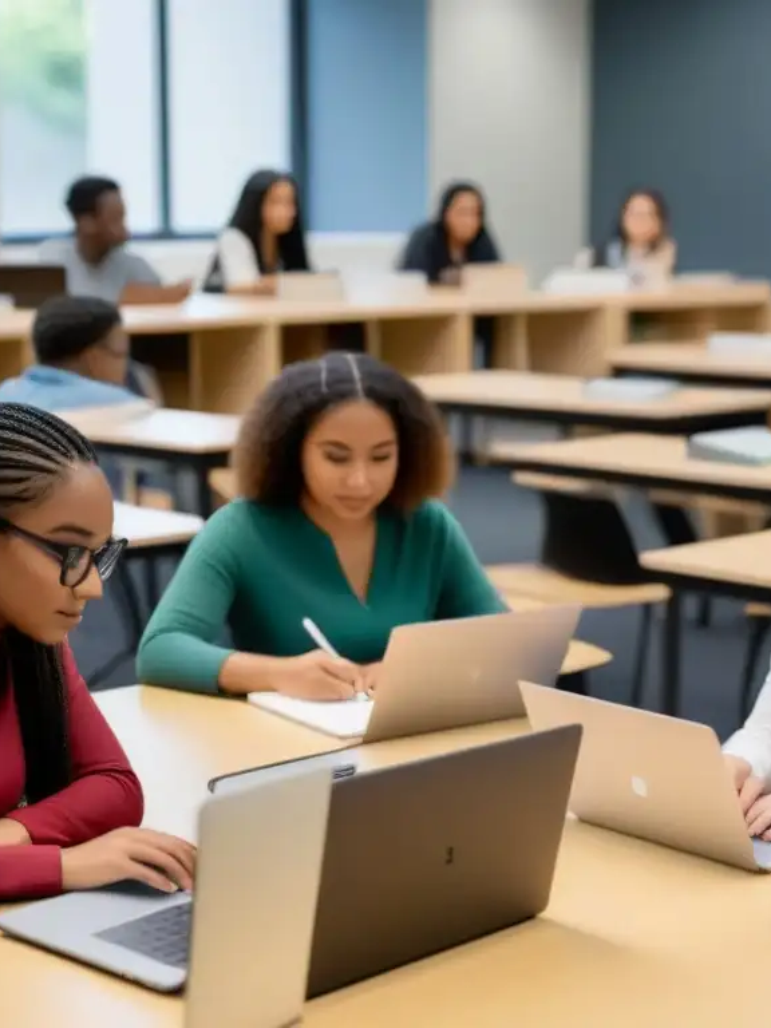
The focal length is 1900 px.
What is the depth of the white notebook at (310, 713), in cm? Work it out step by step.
Edge pixels: (248, 701), (373, 705)
True size ≈ 16.3 cm
Size in the image = sqrt((373 - 248)^2 + (705 - 701)^2) = 125 px
Depth = focal length * true size / size in the image = 1900 * 16.3 / 125 = 247.8 cm
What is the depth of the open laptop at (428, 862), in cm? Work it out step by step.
Edge pixels: (578, 726), (308, 998)
True size ≈ 31.9 cm
Size in the image = sqrt((578 - 308)^2 + (998 - 726)^2) = 383 px
Depth = focal length * true size / size in the image = 1900 * 31.9 / 383 = 158.3 cm
